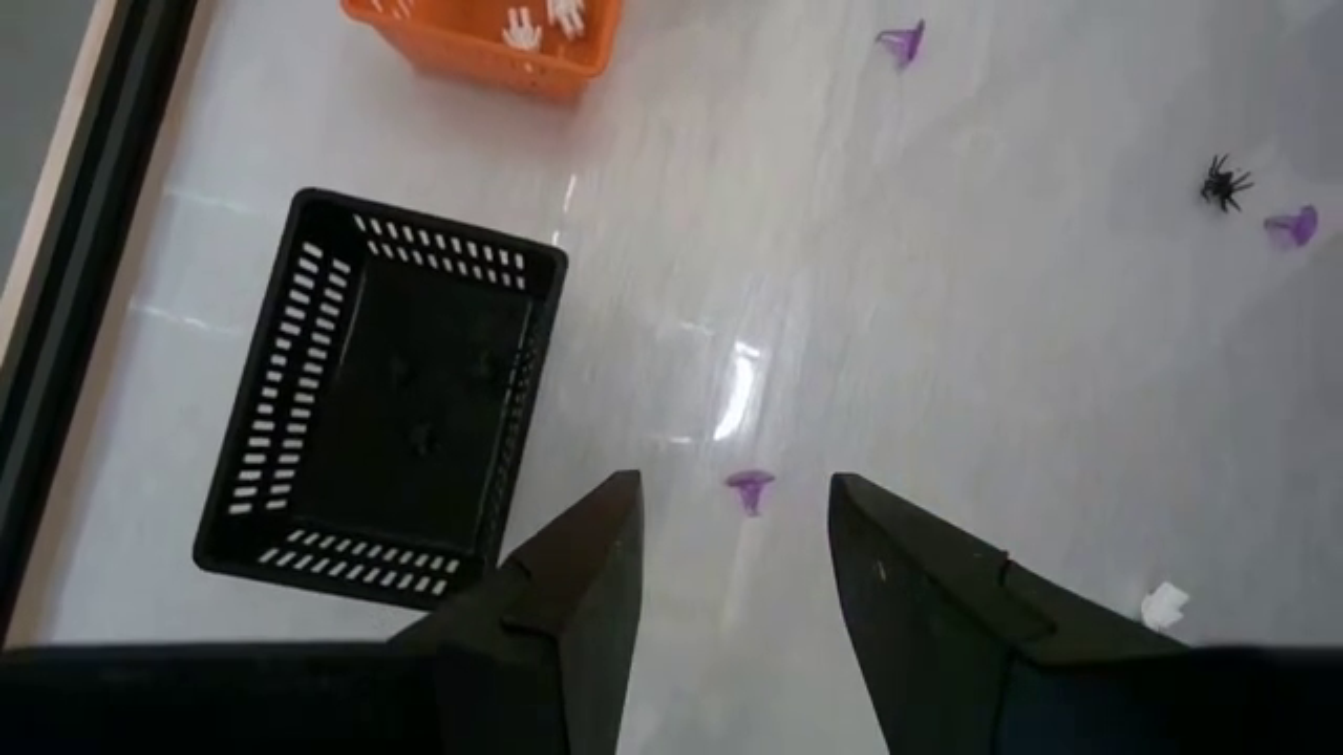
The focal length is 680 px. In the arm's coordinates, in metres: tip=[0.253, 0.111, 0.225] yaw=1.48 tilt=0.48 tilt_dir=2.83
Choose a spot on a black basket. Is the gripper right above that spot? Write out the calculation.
Black basket: at (399, 399)
Spot straight below the gripper: (648, 476)
Error right in the image ≈ -0.118 m
Error up in the image ≈ 0.036 m
Image right, in the arm's axes = (cos(yaw), sin(yaw)) = (cos(1.48), sin(1.48)) = (0.091, 0.996)
Image up, in the arm's axes = (-sin(yaw), cos(yaw)) = (-0.996, 0.091)
Move = error right × image right + error up × image up = -0.118 × (0.091, 0.996) + 0.036 × (-0.996, 0.091) = (-0.047, -0.114) m
Target = tip + move = (0.253, 0.111) + (-0.047, -0.114) = (0.206, -0.003) m
Length of the move = √((-0.047)² + (-0.114)²) = 0.123 m
Lined up (within 0.02 m)? 0.123 ≥ 0.02, so no
